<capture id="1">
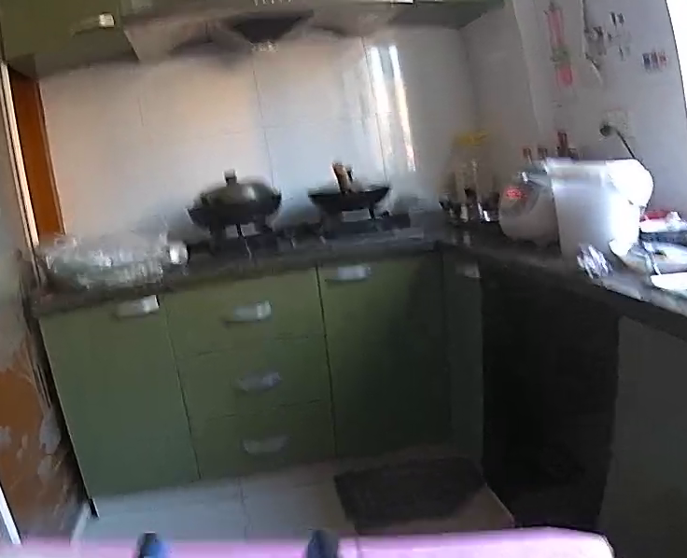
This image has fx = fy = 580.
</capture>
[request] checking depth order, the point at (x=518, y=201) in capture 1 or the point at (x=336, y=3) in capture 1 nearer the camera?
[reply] point at (x=518, y=201) in capture 1
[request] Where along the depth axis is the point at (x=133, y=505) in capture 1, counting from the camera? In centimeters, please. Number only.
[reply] 176
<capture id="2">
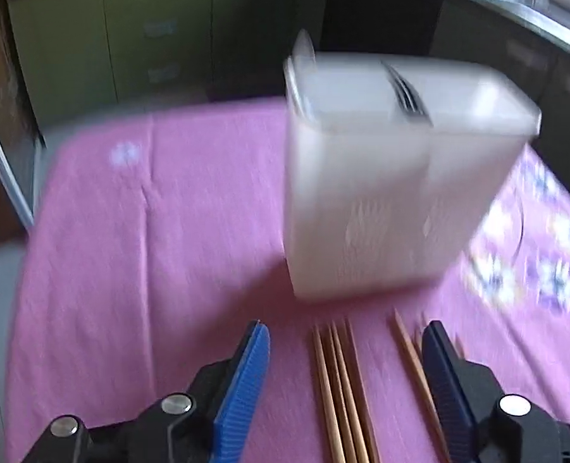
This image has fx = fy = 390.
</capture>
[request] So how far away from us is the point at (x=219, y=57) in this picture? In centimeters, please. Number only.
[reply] 170
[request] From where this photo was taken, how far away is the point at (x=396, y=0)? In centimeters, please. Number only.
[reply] 107
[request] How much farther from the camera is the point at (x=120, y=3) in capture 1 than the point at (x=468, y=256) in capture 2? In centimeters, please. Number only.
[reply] 133
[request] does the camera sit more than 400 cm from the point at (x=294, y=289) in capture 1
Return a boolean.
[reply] false
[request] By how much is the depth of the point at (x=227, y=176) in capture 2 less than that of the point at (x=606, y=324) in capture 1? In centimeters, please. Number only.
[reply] 61
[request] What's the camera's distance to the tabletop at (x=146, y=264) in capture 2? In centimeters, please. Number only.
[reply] 31
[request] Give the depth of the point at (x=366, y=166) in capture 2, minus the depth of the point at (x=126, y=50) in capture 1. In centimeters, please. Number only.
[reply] -172
